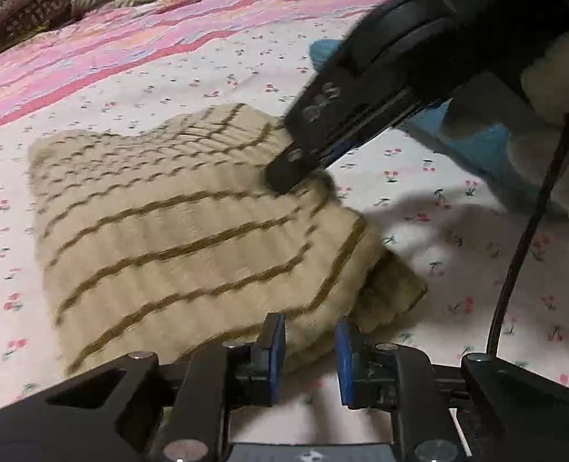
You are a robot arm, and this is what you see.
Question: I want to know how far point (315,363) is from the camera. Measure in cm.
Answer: Approx. 20.4 cm.

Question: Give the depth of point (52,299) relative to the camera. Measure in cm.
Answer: Approx. 18.0 cm.

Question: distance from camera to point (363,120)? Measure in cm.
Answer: Approx. 16.1 cm.

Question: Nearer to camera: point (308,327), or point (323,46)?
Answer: Point (308,327).

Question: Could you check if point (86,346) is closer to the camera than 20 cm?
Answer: Yep.

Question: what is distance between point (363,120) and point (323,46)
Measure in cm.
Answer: Approx. 31.1 cm.

